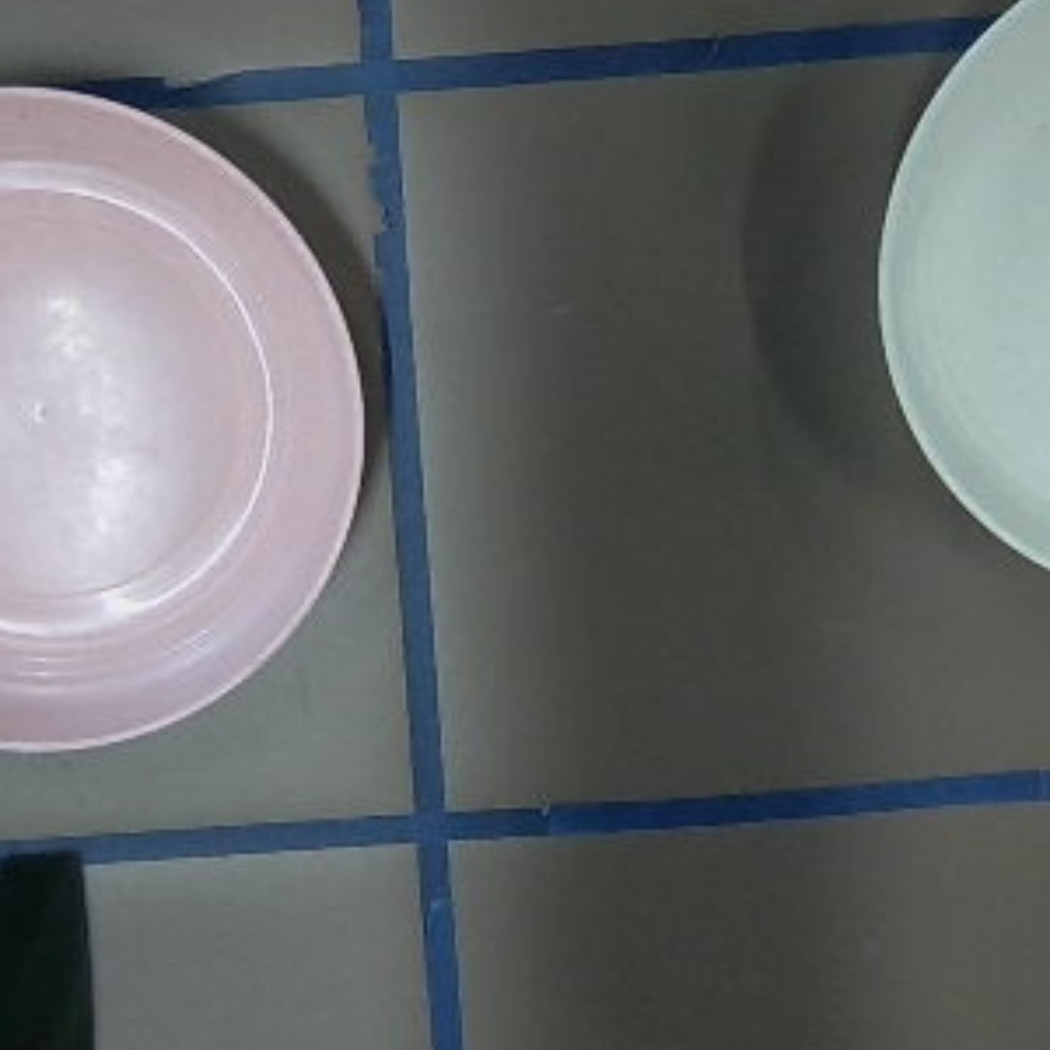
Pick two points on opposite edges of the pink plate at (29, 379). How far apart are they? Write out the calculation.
True size ≈ 20.5 cm
Edge pixels: (26, 89), (26, 747)
Size in the image = 747 - 89 = 658 px
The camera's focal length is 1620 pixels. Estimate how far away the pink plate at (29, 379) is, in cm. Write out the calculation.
Depth = focal length · true size / size in the image = 1620 · 20.5 / 658 = 50.5 cm
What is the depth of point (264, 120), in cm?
49.3
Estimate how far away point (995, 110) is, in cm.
47.3
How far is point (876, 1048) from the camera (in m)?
0.53
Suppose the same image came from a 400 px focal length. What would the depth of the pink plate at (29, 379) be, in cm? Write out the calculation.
Depth = focal length · true size / size in the image = 400 · 20.5 / 658 = 12.5 cm
